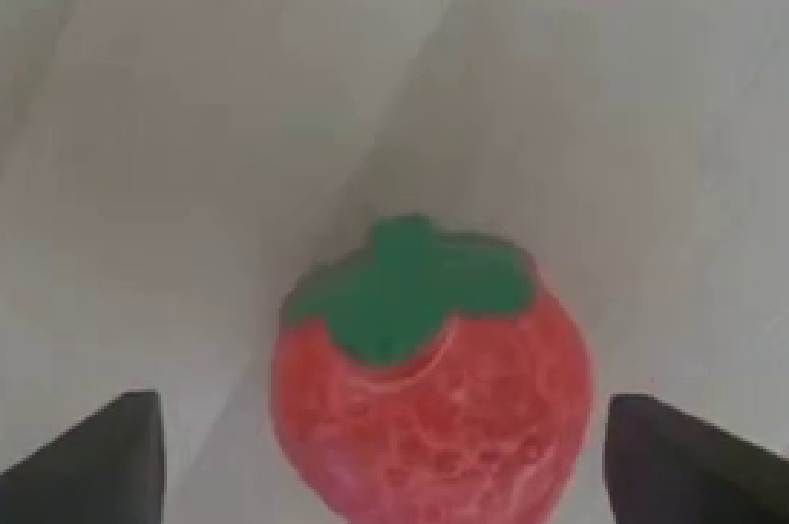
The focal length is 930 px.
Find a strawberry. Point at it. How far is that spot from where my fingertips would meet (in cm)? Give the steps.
Where the fingertips would meet: pixel (370, 453), depth ≈ 10.9 cm
Strawberry: pixel (433, 404), depth ≈ 11.0 cm
Ahead = object depth − fingertip depth = 11.0 − 10.9 = 0.1 cm
Right of the fingertips ≈ 0.8 cm
Down from the fingertips ≈ -0.6 cm
Total distance = √(ahead² + right² + down²) = √(0.1² + 0.8² + (-0.6)²) = 1.0 cm
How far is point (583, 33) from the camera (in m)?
0.13
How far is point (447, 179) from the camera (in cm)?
14.1
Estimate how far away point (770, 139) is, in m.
0.14
